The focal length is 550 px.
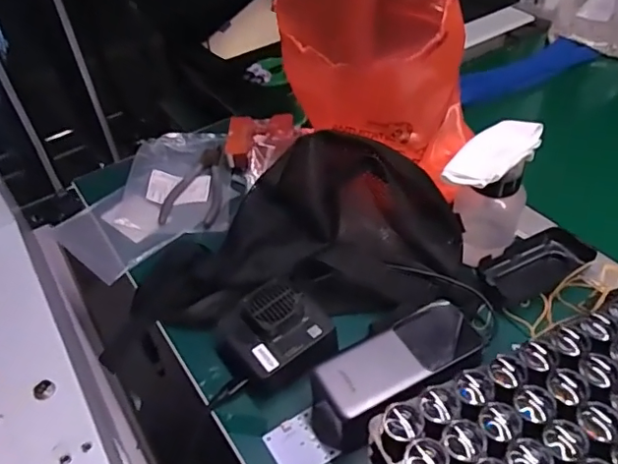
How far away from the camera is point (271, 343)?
0.446 meters

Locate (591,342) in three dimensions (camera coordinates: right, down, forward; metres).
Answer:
(0.172, 0.067, 0.333)

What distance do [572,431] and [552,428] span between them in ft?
0.033

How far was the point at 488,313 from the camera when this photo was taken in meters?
0.489

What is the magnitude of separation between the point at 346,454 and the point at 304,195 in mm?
227

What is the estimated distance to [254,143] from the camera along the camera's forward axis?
0.653 metres

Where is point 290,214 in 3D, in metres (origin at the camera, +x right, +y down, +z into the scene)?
(-0.017, -0.016, 0.510)

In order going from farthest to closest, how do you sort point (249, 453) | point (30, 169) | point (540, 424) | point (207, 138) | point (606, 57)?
point (30, 169) → point (606, 57) → point (207, 138) → point (249, 453) → point (540, 424)

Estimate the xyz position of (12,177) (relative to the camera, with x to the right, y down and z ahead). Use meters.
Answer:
(-0.681, -0.125, 1.259)

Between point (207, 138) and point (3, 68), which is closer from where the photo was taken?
point (207, 138)

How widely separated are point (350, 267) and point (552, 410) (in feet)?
0.773

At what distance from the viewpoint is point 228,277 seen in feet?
1.643

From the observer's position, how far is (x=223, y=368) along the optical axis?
0.458 m

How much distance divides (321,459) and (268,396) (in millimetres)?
62

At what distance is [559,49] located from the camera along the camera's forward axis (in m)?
0.825

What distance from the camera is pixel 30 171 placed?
1.304 meters

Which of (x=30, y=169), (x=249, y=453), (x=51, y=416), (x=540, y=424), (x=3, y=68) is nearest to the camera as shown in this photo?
(x=540, y=424)

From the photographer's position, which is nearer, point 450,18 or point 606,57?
point 450,18

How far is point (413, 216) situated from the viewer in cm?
51.4

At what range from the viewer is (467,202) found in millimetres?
512

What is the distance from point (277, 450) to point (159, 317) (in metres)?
0.172

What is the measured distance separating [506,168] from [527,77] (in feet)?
1.532

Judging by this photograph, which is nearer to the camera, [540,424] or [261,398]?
[540,424]
